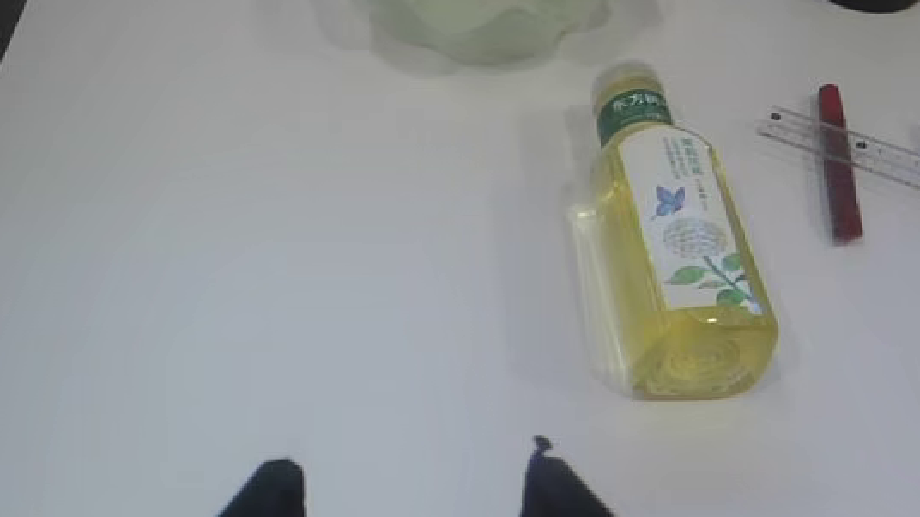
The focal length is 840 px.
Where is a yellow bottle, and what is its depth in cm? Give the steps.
Location: (675, 241)
Endpoints: (603, 247), (735, 215)
Apparent size = sqrt((735 - 603)**2 + (247 - 215)**2) = 136 px
True size ~ 6.3 cm
Distance = focal length * true size / apparent size = 840 * 6.3 / 136 = 38.9 cm
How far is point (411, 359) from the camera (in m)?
0.43
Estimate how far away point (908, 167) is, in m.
0.48
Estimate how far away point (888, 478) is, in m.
0.38
